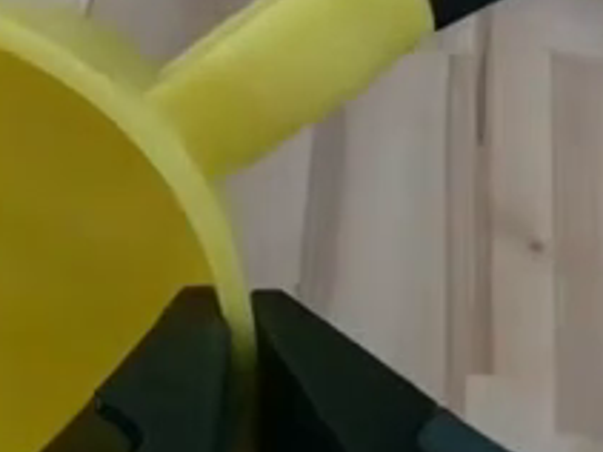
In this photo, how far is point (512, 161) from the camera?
1.714 feet

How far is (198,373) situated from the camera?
0.081 meters

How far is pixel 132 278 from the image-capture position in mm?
138

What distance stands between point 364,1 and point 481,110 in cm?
42.4

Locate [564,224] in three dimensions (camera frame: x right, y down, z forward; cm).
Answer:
(13.4, -0.2, 51.5)

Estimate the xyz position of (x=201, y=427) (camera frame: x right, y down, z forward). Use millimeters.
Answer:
(-8, 15, 71)

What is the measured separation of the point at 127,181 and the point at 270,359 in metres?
0.054

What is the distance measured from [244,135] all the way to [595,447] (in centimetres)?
40.0

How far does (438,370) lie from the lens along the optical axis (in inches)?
18.46

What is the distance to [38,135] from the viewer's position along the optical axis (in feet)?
0.434

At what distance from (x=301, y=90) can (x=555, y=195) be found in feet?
1.389

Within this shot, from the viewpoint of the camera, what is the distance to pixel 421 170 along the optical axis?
0.507m

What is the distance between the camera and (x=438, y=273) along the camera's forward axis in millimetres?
487

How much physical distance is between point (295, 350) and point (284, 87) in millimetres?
42

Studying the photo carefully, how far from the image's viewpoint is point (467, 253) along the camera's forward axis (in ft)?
1.625

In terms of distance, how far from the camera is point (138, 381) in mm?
79

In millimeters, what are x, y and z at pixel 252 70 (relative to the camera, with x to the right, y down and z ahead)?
(-6, -20, 117)
